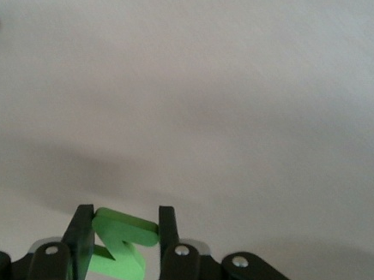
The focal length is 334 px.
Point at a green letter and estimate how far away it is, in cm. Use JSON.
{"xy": [120, 247], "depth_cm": 15.1}
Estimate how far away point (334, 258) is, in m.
0.21
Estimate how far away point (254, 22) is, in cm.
18.0
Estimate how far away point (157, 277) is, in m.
0.22
